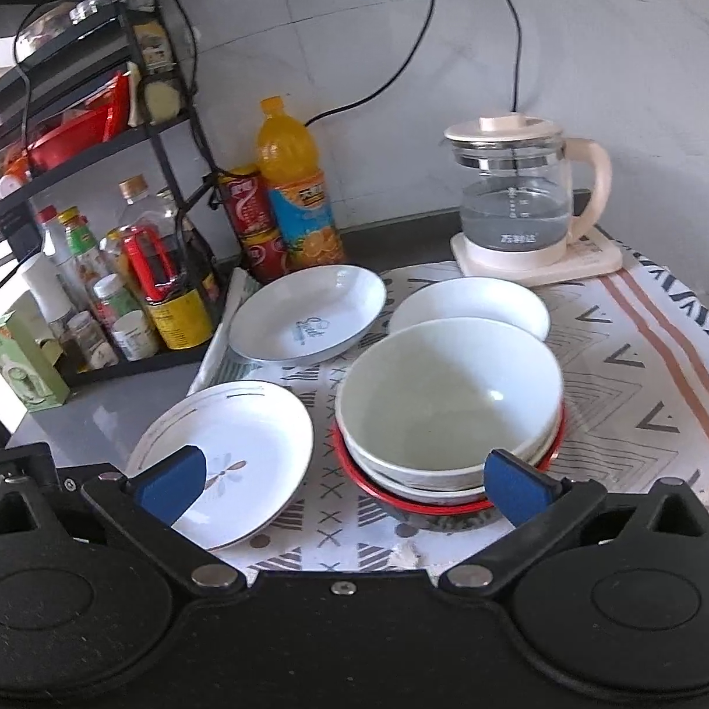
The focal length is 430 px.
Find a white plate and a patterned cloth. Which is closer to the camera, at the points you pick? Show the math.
White plate: pixel (306, 317), depth ~ 59.4 cm
Patterned cloth: pixel (666, 394), depth ~ 34.3 cm
Depths: 34.3 < 59.4
Answer: patterned cloth
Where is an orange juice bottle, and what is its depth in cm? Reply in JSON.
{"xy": [287, 147], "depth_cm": 53.2}
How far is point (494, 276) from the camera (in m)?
0.528
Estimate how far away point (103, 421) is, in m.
0.534
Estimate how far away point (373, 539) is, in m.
0.321
